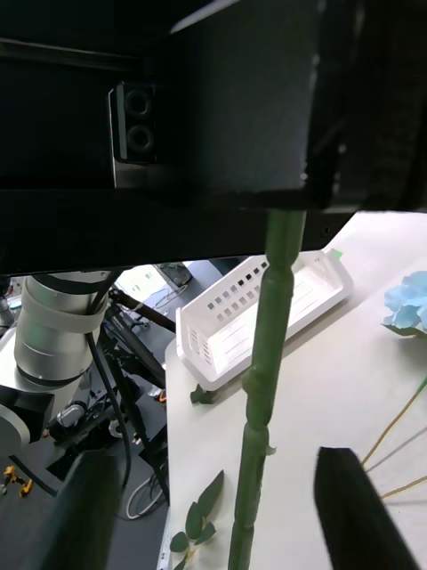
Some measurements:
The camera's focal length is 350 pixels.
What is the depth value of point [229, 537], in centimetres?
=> ~45.4 centimetres
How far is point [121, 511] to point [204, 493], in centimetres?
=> ~161.6 centimetres
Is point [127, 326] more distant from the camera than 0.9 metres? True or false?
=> true
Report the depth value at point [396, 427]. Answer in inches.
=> ~16.8 inches
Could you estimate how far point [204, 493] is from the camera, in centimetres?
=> ~53.3 centimetres
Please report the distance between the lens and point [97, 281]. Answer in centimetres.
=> ~27.5 centimetres
